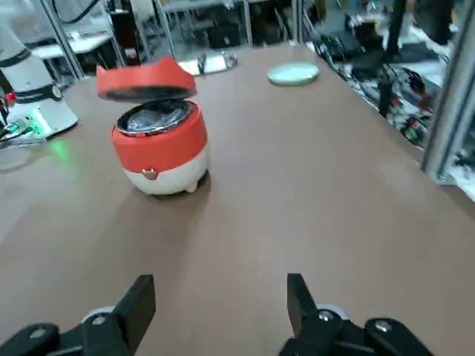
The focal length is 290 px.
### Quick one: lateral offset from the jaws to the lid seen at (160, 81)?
left 119 mm

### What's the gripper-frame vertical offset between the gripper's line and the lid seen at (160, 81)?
up 177 mm

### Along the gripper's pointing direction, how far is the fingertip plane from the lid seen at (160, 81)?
332 mm

